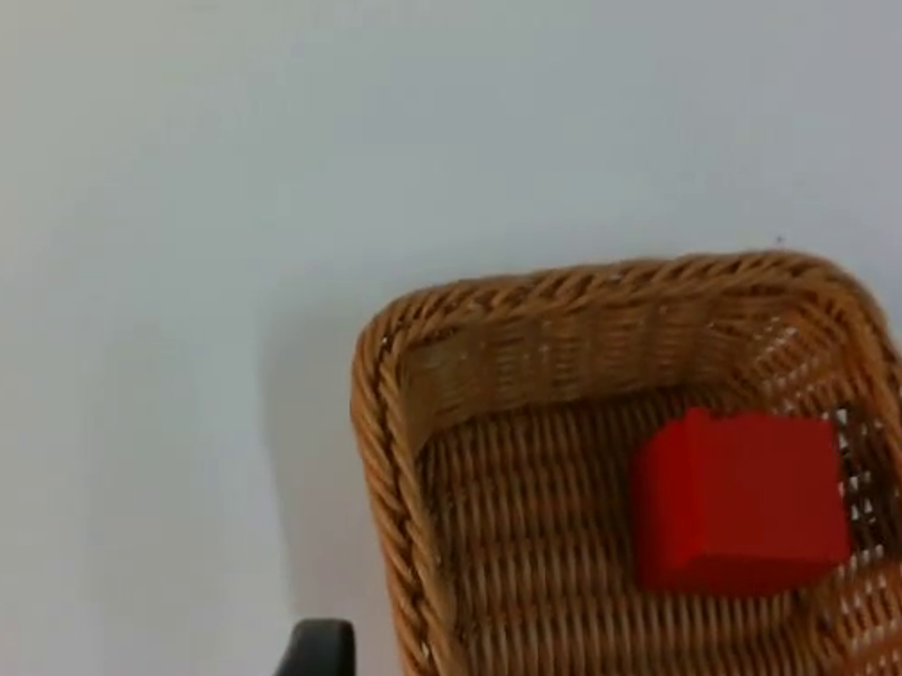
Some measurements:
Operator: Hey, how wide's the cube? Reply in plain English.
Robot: 6.8 cm
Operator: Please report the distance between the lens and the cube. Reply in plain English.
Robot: The camera is 35.1 cm from the cube.
